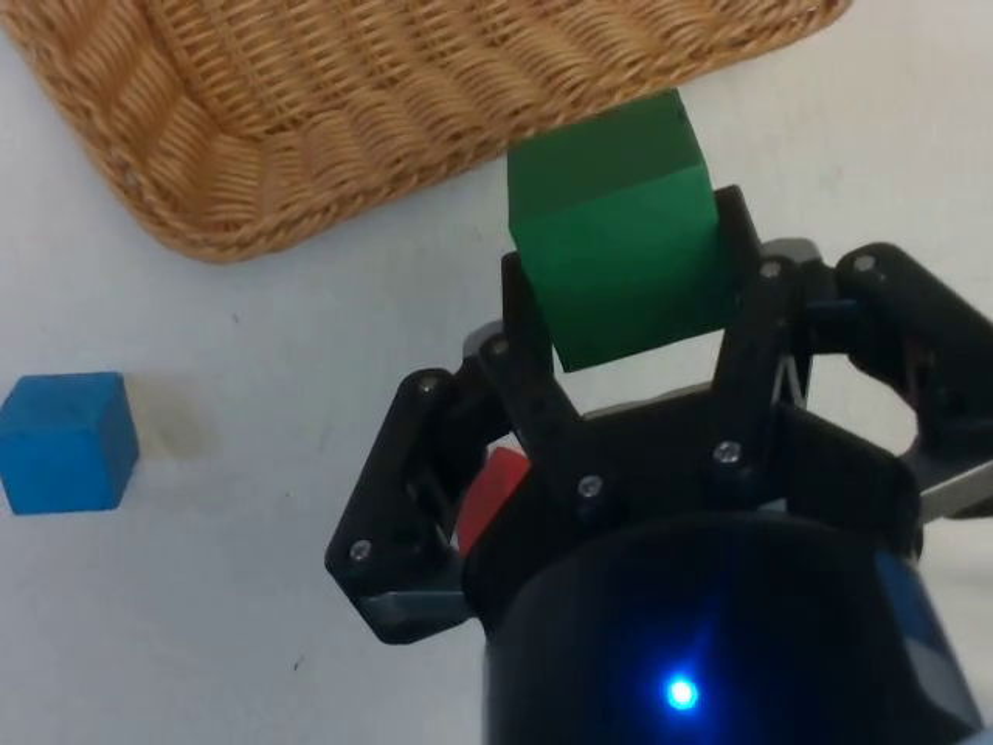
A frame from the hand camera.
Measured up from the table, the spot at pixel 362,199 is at 66 millimeters.
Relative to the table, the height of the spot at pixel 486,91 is 40 millimeters.
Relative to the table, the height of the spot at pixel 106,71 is 49 millimeters.
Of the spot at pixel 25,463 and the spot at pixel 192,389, the spot at pixel 25,463 is higher.
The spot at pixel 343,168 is 55 millimeters above the table.
